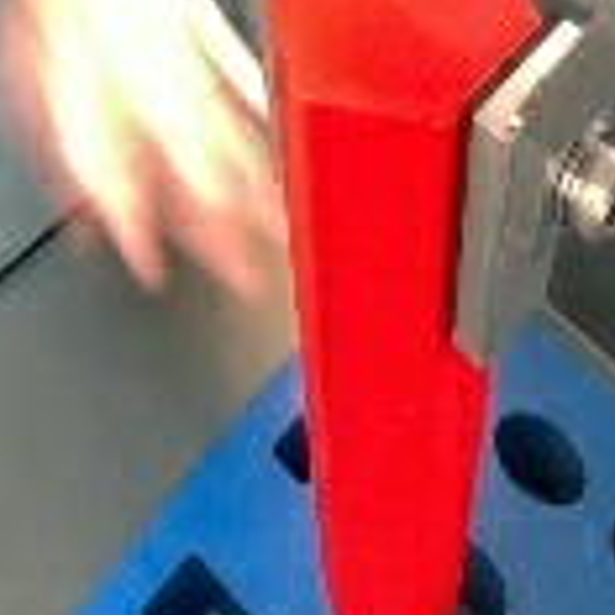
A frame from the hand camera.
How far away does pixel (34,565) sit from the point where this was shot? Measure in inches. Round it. 17in
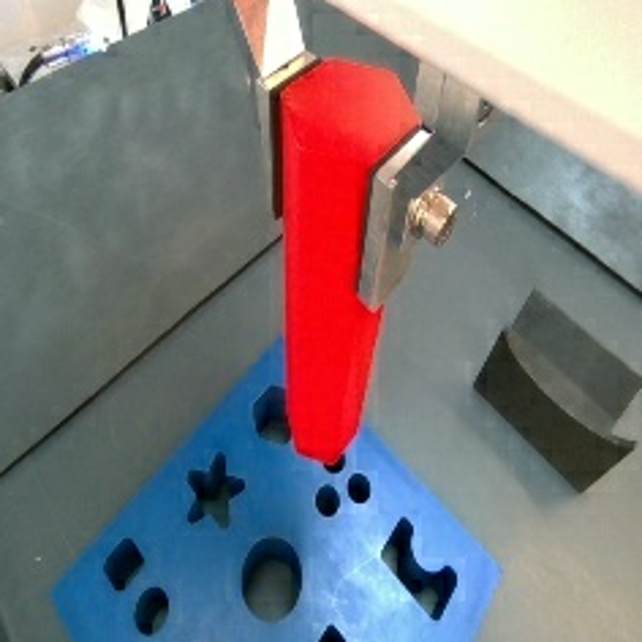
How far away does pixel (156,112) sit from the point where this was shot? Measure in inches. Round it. 16in
